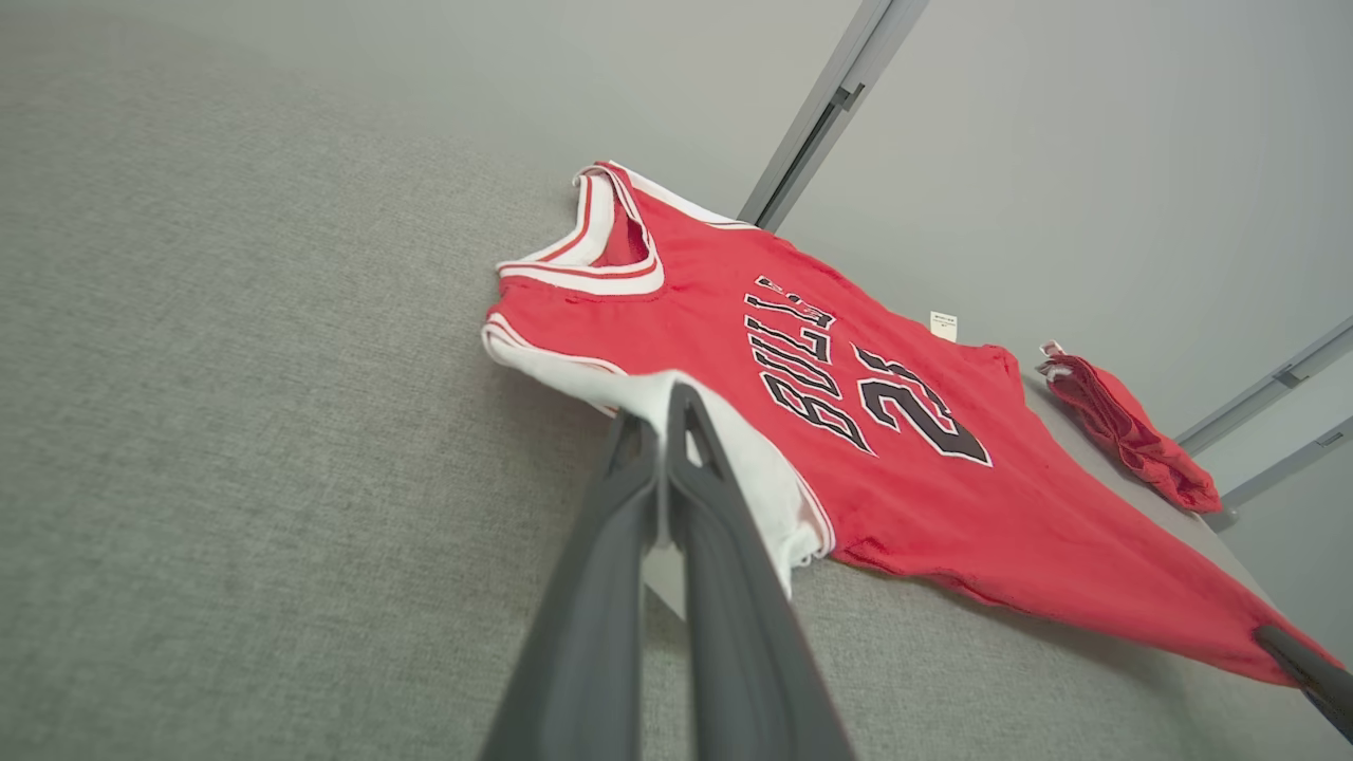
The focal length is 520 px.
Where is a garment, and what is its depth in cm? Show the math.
Location: (1111, 413)
Edge pixels: (1107, 451), (1146, 414)
Size in the image = √((1146 − 1107)² + (451 − 414)²) = 54 px
True size ≈ 4.5 cm
Depth = focal length × true size / size in the image = 520 × 4.5 / 54 = 43.3 cm
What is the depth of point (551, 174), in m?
0.406
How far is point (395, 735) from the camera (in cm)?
12.7
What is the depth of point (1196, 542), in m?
0.427
